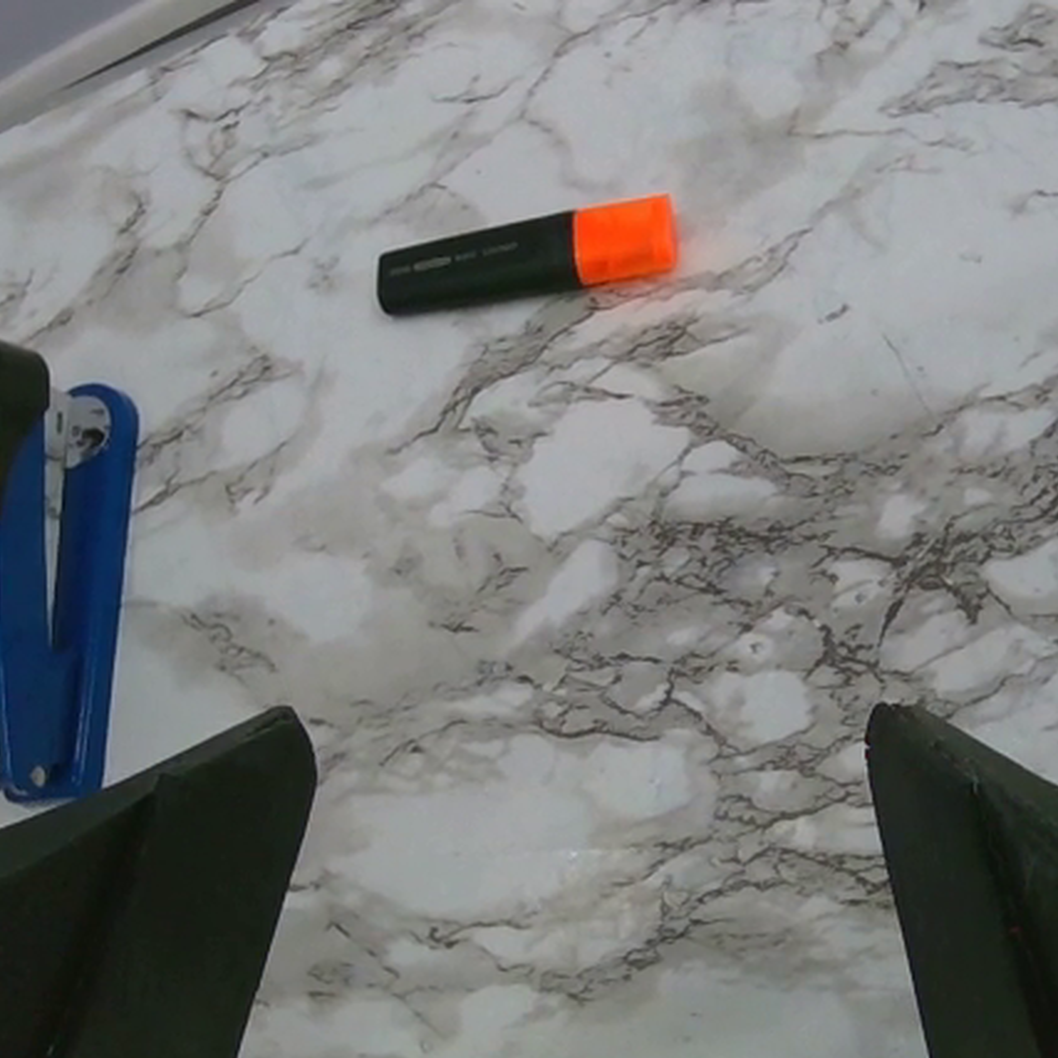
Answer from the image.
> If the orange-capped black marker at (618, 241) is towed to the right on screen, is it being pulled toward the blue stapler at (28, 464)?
no
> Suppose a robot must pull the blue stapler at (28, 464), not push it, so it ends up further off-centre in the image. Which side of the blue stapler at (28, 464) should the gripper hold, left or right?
left
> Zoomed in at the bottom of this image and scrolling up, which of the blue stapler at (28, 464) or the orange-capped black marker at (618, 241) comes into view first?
the blue stapler
